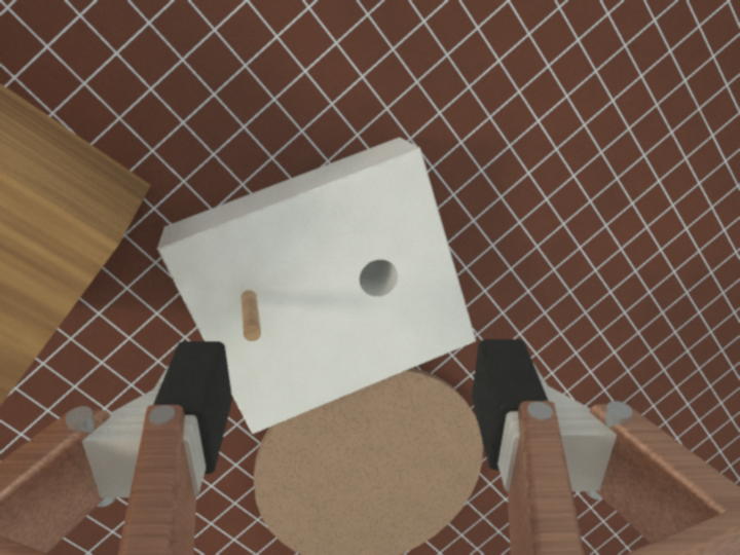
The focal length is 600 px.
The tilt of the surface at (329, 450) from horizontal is 0°.
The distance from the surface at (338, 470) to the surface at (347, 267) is 9.8 centimetres.
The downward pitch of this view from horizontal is 66°.
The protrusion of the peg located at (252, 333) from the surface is 2.6 centimetres.
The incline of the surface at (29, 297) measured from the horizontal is 0°.
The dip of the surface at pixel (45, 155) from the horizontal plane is 90°.
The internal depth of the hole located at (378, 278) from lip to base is 1.9 centimetres.
